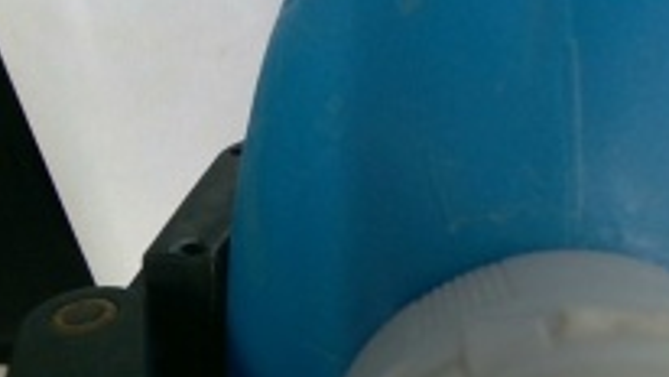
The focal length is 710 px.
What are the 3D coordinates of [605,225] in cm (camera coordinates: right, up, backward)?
(2.7, -0.4, -6.8)

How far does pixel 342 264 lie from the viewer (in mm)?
74

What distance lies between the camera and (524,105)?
7.1cm

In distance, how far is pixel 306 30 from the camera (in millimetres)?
81

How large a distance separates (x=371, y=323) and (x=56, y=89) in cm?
22.3

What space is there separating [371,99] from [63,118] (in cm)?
21.7

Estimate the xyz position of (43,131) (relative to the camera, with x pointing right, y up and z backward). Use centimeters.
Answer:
(-10.5, 2.1, -26.9)

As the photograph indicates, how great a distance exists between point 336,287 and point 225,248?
0.021m

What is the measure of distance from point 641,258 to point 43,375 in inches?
2.31

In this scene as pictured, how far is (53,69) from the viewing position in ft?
0.860

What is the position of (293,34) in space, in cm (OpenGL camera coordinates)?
(-0.5, 1.8, -8.3)

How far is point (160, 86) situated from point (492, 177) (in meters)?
0.207

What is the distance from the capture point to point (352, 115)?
0.075m

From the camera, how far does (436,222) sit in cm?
7.1

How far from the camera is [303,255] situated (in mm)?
76

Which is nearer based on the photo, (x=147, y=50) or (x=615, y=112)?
(x=615, y=112)

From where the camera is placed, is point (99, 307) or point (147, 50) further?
point (147, 50)

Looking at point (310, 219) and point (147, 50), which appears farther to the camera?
point (147, 50)

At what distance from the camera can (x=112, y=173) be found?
27.0 centimetres

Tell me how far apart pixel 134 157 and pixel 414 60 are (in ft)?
0.686

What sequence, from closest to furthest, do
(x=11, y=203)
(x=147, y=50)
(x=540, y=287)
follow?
(x=540, y=287)
(x=147, y=50)
(x=11, y=203)

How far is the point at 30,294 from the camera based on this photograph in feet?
1.297

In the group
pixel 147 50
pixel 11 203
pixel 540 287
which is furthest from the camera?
pixel 11 203
